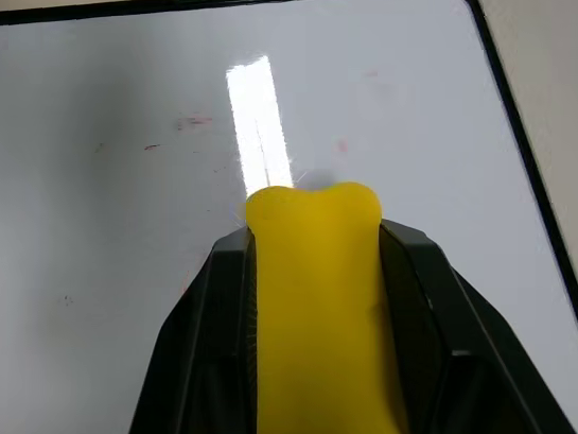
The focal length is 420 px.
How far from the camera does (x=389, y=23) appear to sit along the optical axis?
0.127m

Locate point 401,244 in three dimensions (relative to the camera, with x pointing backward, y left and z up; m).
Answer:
(-0.082, -0.022, -0.005)

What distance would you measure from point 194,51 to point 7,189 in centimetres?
6.1

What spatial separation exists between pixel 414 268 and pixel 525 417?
0.027 m

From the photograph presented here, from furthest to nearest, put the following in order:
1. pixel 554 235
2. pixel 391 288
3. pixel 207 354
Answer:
pixel 554 235, pixel 391 288, pixel 207 354

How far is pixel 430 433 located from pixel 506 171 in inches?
3.19

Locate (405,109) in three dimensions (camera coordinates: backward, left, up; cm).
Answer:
(-12.3, -3.4, 3.1)

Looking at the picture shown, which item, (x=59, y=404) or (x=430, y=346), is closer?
(x=430, y=346)

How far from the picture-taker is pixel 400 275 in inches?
3.19

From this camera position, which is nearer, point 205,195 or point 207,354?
point 207,354

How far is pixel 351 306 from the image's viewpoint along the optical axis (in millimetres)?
87

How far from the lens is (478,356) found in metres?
0.062

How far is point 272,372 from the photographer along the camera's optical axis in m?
0.081

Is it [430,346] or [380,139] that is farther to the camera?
[380,139]

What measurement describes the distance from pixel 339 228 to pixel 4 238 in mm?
83

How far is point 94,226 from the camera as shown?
0.105 m

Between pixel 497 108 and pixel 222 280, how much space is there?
0.100 m

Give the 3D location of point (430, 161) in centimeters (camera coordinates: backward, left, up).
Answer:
(-12.0, -4.0, 1.6)

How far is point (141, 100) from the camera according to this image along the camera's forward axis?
0.112m

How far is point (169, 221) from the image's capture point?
109 millimetres

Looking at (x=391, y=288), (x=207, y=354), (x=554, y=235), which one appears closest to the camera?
(x=207, y=354)

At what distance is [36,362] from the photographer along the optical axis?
3.83 inches

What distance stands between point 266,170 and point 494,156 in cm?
6.6
